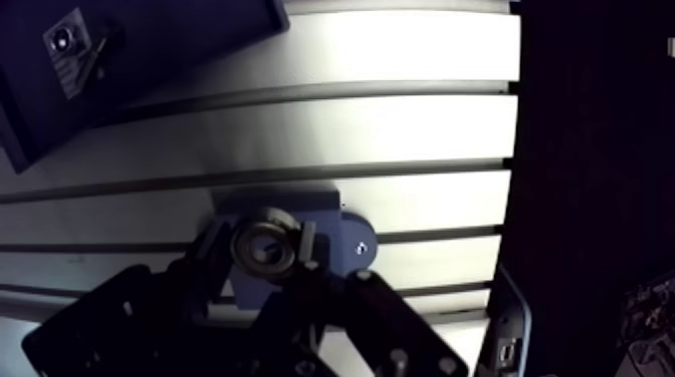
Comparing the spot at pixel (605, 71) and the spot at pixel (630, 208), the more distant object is the spot at pixel (630, 208).
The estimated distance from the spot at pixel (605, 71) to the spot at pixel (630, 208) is 0.629 m.
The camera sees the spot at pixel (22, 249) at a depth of 0.268 m.
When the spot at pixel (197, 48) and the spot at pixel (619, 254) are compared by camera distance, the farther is the spot at pixel (619, 254).
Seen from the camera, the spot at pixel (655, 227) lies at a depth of 1.332 m.
